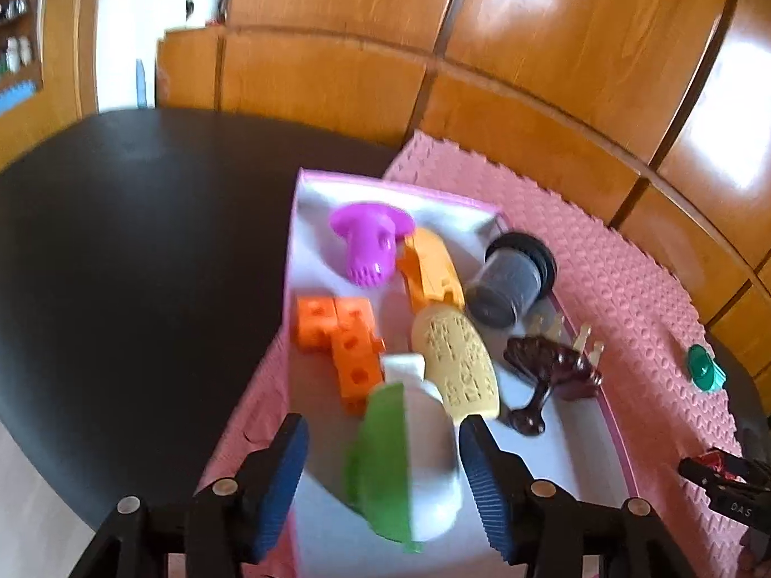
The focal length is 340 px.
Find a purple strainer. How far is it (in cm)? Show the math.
Pixel: (371, 229)
Edges: (365, 202), (389, 277)
Span in the image = √((389 - 365)² + (277 - 202)²) = 79 px
Real span ≈ 5.0 cm
Depth = focal length × real span / span in the image = 340 × 5.0 / 79 = 21.5 cm
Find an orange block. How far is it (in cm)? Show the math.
Pixel: (318, 320)
Edges: (317, 297), (317, 350)
Span in the image = 350 - 297 = 53 px
Real span ≈ 2.8 cm
Depth = focal length × real span / span in the image = 340 × 2.8 / 53 = 18.0 cm
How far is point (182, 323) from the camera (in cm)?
20.3
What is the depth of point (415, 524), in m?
0.097
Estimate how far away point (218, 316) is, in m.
0.213
